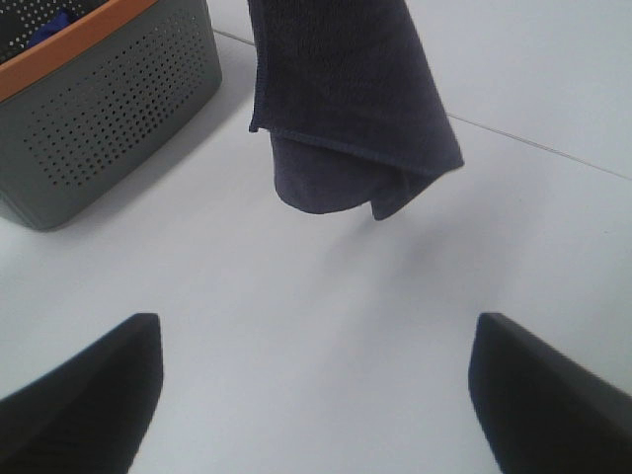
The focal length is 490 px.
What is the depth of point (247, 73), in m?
0.740
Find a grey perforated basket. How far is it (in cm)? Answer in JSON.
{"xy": [89, 122], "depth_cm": 53.2}
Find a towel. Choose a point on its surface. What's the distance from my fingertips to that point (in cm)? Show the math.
Where the fingertips would meet: pixel (317, 347), depth ≈ 12.0 cm
Towel: pixel (396, 138), depth ≈ 33.2 cm
Ahead = object depth − fingertip depth = 33.2 − 12.0 = 21.2 cm
Right of the fingertips ≈ 5.4 cm
Down from the fingertips ≈ -8.6 cm
Total distance = √(ahead² + right² + down²) = √(21.2² + 5.4² + (-8.6)²) = 23.5 cm
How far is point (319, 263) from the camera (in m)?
0.521
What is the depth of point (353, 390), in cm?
43.6
